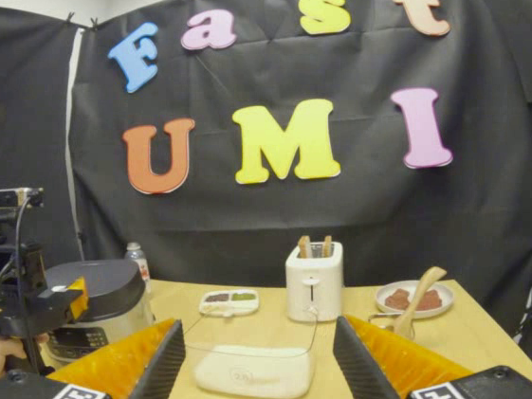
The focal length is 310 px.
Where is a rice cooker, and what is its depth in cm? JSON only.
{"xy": [117, 315], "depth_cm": 42.1}
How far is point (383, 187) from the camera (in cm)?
92.1
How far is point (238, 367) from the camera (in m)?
0.43
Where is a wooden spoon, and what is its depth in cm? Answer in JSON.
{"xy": [403, 327], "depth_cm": 41.4}
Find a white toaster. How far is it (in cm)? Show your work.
Position in the image: (314, 272)
Opposite edges: (286, 282), (342, 282)
Size in the image = 342 - 286 = 56 px
Physical size ≈ 12.4 cm
Depth = focal length * physical size / size in the image = 310 * 12.4 / 56 = 68.6 cm
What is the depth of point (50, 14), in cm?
101.2
